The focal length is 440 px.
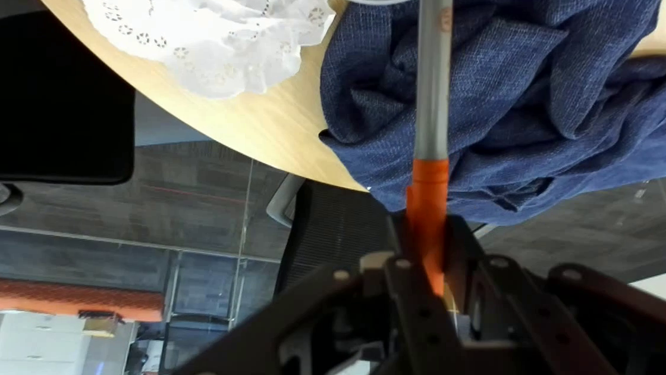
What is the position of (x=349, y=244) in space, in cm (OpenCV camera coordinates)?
(4.5, 15.1, 115.2)

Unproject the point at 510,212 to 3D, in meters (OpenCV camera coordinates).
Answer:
(0.255, 0.036, 0.619)

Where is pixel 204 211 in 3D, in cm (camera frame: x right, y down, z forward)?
(-87.2, 16.5, 299.6)

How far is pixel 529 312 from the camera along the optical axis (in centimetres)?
9.6

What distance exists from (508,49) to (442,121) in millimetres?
271

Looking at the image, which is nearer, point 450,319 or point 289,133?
point 450,319

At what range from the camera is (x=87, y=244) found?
369.7cm

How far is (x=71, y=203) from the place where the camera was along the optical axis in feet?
9.744

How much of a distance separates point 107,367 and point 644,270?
5.251 m

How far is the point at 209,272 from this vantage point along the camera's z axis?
4.117 meters

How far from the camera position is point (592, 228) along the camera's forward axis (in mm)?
3064

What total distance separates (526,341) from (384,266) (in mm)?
47

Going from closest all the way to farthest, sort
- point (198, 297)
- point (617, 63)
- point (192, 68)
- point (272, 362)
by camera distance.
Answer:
point (272, 362), point (617, 63), point (192, 68), point (198, 297)

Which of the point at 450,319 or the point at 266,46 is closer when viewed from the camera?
the point at 450,319

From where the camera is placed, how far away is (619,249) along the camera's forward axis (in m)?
3.460

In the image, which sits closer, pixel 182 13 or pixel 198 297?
pixel 182 13

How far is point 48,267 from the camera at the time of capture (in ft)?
12.893

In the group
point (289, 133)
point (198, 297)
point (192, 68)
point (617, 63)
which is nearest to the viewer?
point (617, 63)

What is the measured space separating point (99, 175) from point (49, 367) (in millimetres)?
4770

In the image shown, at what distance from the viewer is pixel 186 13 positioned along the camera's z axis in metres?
0.391

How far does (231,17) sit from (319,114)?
180 mm

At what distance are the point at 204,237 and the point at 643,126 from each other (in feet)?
11.027

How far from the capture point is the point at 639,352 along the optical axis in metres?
0.101
